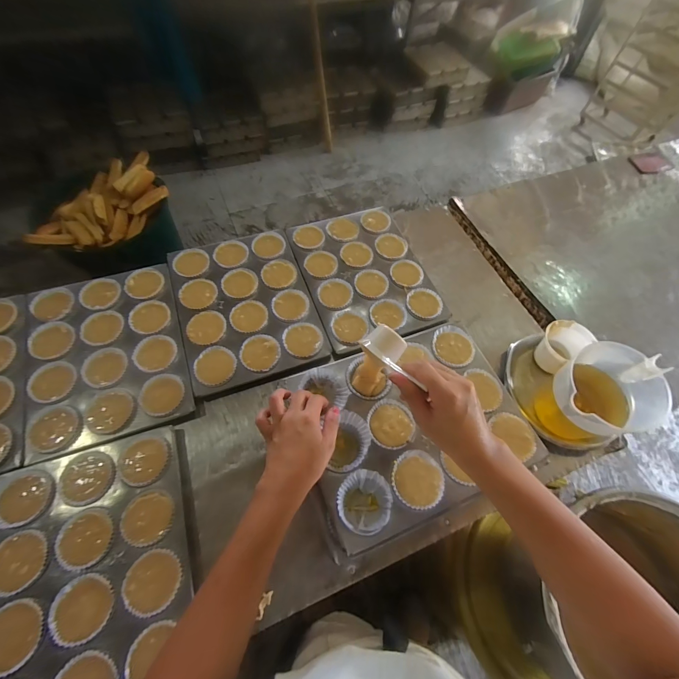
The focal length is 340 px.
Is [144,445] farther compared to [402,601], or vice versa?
[402,601]

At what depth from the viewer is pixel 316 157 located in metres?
2.274

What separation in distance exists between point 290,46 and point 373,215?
1.917 metres

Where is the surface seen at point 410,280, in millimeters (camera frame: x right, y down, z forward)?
(144, -120, 681)

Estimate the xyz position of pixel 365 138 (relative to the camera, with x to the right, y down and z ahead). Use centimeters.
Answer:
(18.8, -148.1, 247.2)

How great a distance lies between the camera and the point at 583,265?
783 mm

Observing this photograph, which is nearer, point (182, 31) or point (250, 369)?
point (250, 369)

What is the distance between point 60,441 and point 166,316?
0.800 ft

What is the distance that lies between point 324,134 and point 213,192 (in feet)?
2.735

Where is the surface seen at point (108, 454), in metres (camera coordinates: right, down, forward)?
(-0.345, 0.172, 0.501)

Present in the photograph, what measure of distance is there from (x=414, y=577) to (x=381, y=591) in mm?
119

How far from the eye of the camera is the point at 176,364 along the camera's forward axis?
0.565 meters

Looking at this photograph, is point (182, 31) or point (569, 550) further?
point (182, 31)

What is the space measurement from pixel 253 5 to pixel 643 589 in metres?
2.684

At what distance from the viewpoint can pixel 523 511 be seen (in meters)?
0.322

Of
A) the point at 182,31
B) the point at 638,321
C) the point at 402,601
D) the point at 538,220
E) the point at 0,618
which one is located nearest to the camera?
the point at 0,618

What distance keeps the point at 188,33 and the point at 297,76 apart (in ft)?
2.009

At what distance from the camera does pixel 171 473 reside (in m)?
0.491

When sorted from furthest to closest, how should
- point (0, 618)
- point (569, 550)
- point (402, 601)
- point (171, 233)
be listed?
point (171, 233), point (402, 601), point (0, 618), point (569, 550)

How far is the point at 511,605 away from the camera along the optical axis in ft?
2.182

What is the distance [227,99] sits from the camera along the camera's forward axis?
2.011 meters

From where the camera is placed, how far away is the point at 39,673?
381 mm

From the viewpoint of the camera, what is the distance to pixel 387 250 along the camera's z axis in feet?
2.312
